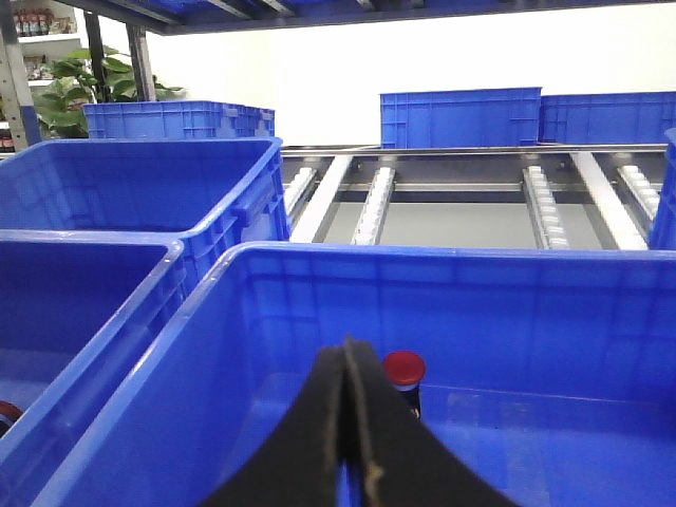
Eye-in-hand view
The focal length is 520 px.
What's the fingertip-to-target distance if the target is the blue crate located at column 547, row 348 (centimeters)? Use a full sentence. The Euclidean distance from the gripper fingertips to the blue crate located at column 547, row 348 is 40.3 centimeters.
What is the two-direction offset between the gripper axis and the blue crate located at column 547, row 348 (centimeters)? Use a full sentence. The in-plane displacement from the gripper axis to the blue crate located at column 547, row 348 amounts to 19.0 centimeters to the right and 18.3 centimeters down.
